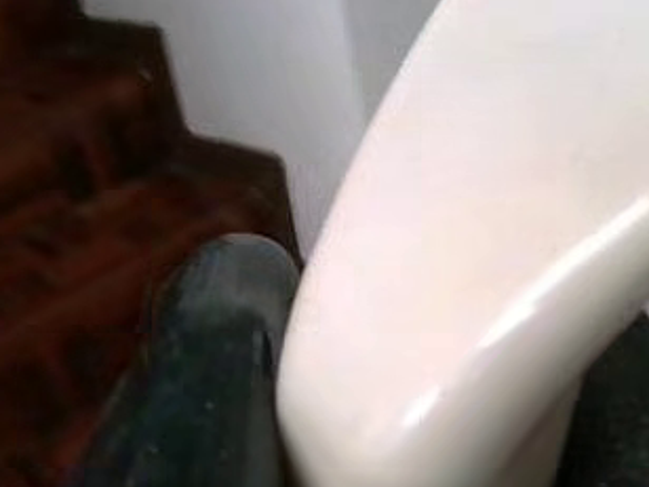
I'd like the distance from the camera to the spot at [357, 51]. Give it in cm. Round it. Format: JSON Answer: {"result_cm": 96}
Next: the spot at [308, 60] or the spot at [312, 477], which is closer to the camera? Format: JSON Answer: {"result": "spot at [312, 477]"}
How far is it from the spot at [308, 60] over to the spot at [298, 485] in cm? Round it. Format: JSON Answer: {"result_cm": 97}
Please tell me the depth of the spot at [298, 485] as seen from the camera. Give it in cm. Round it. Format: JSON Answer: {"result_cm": 6}
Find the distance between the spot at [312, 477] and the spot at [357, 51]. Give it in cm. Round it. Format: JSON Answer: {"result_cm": 93}
